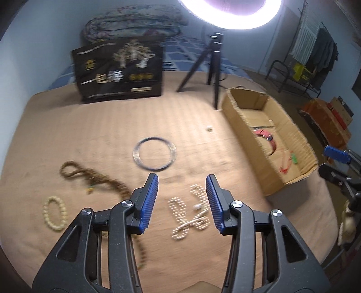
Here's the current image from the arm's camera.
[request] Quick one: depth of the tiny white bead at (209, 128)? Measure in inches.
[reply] 12.0 in
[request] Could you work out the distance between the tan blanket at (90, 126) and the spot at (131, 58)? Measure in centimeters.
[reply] 18.6 cm
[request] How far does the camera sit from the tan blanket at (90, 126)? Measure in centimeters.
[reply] 26.2 cm
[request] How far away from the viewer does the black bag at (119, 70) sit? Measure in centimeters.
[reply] 28.8 cm
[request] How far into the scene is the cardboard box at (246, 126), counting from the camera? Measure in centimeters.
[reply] 24.6 cm
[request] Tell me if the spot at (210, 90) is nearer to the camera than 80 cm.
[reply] yes
